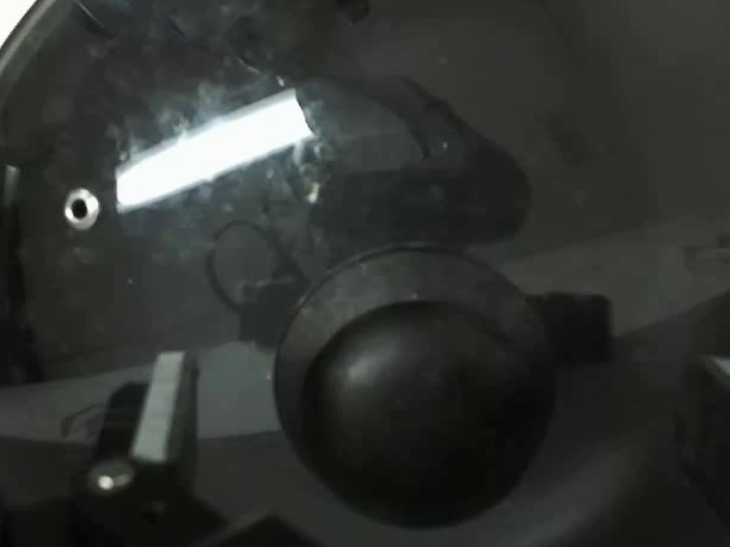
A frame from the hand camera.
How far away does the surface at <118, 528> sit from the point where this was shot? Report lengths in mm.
102 mm.

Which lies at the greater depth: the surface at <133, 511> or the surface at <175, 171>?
The surface at <175, 171>.

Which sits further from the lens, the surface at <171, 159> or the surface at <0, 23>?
The surface at <0, 23>.

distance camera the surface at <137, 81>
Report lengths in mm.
201 mm.

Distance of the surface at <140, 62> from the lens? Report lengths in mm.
201 mm.

